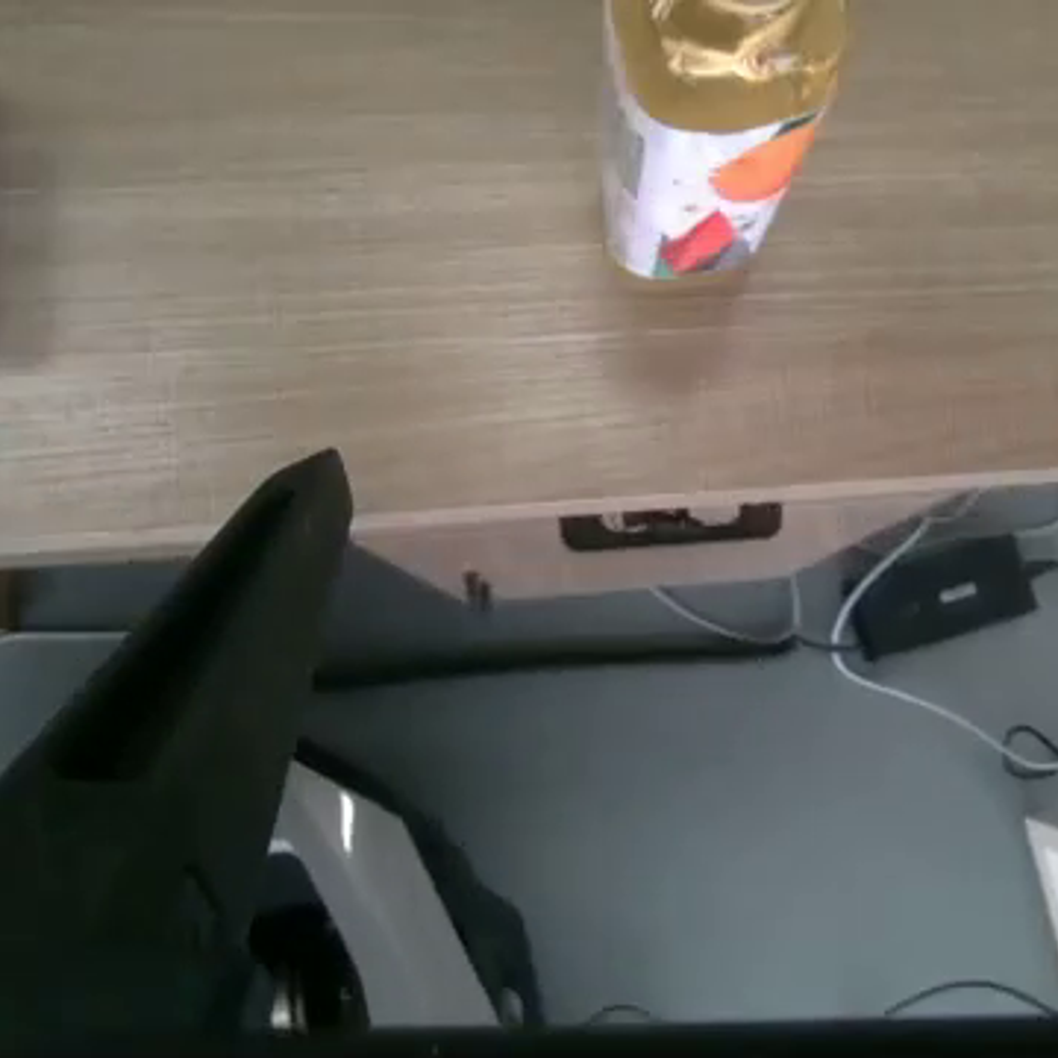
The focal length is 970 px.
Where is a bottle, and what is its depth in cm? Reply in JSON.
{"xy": [724, 63], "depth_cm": 24.5}
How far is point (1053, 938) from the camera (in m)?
1.094
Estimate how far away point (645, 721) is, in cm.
109.7
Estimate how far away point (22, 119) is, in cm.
36.6
